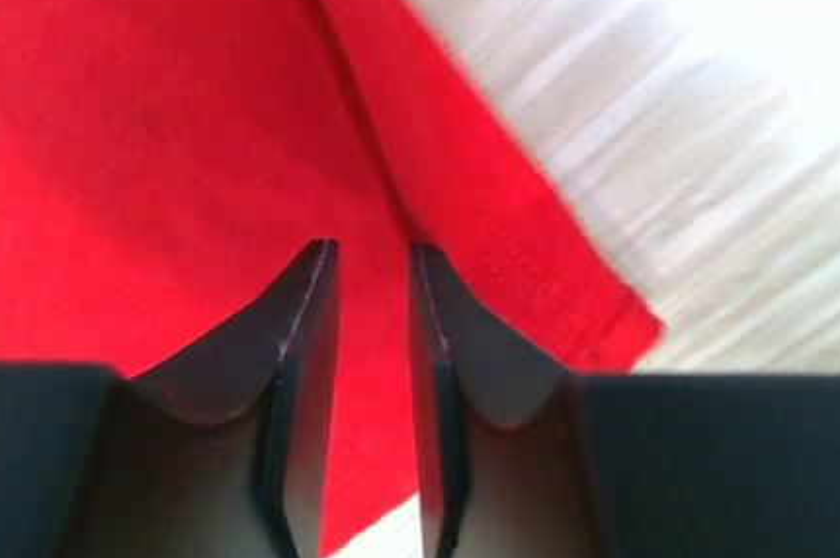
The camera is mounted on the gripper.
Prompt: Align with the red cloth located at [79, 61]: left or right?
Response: left

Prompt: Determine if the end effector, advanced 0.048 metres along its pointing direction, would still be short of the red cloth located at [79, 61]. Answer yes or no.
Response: no

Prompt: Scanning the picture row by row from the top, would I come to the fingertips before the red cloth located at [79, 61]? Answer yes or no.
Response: no

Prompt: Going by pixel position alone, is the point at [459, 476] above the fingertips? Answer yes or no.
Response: no

